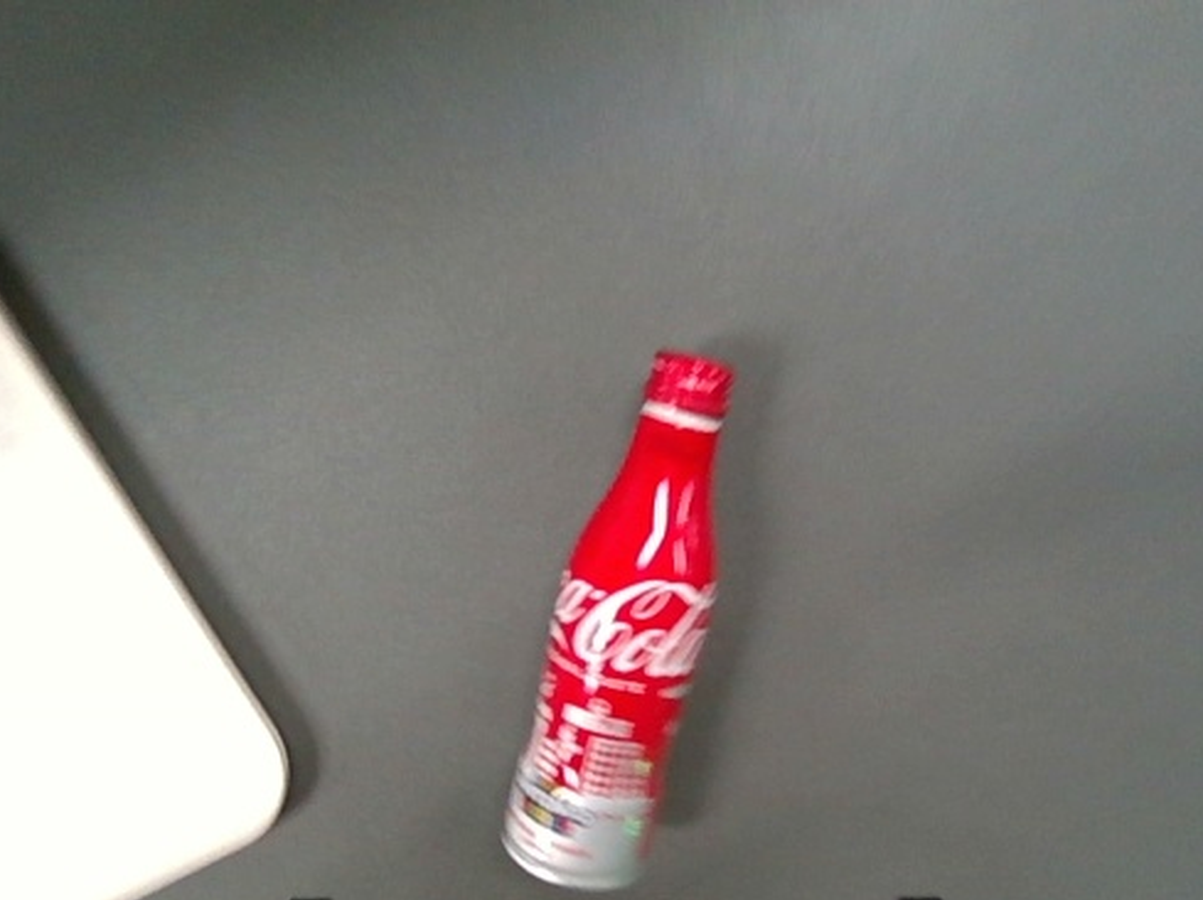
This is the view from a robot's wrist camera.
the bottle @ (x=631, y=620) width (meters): 0.049
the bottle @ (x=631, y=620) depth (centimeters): 30.0
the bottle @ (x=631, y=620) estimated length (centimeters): 18.5
